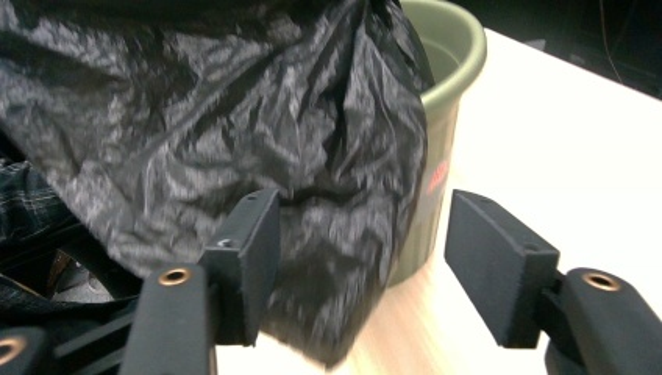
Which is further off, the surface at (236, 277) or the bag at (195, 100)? The bag at (195, 100) sits farther back.
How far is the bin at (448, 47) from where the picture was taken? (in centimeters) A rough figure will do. 26 cm, roughly.
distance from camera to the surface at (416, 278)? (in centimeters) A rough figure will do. That's 31 cm.
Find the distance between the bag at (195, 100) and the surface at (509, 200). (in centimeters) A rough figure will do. approx 32 cm
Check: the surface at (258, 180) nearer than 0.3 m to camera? Yes.
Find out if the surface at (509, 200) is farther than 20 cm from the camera Yes.
